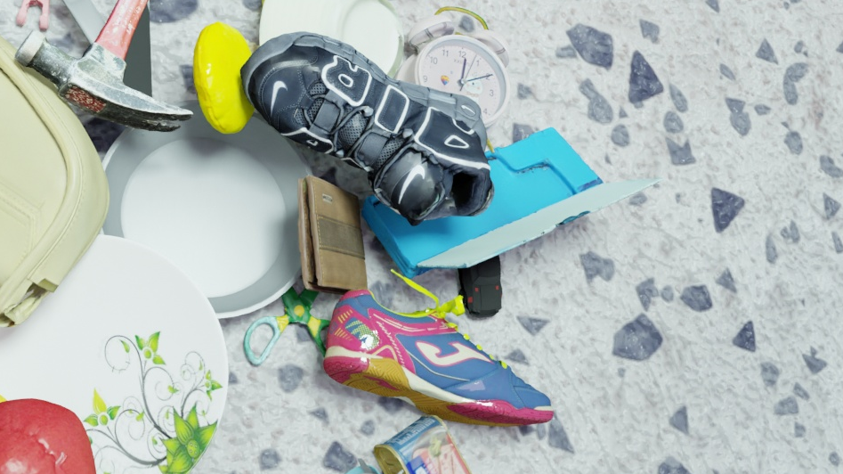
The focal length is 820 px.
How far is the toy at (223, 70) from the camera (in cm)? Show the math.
Edges: (220, 21), (225, 134)
True size across the view ≈ 9.7 cm
Apparent size = √((225 - 220)² + (134 - 21)²) = 113 px
Depth = focal length × true size / apparent size = 820 × 9.7 / 113 = 70.4 cm
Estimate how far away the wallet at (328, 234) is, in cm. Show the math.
Edges: (325, 180), (335, 293)
True size across the view ≈ 10.3 cm
Apparent size = √((335 - 325)² + (293 - 180)²) = 113 px
Depth = focal length × true size / apparent size = 820 × 10.3 / 113 = 74.7 cm
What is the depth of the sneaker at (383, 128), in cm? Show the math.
Edges: (259, 45), (490, 202)
True size across the view ≈ 23.9 cm
Apparent size = √((490 - 259)² + (202 - 45)²) = 279 px
Depth = focal length × true size / apparent size = 820 × 23.9 / 279 = 70.2 cm
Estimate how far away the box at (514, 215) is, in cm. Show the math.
Edges: (404, 274), (653, 179)
True size across the view ≈ 25.9 cm
Apparent size = √((653 - 404)² + (274 - 179)²) = 267 px
Depth = focal length × true size / apparent size = 820 × 25.9 / 267 = 79.5 cm
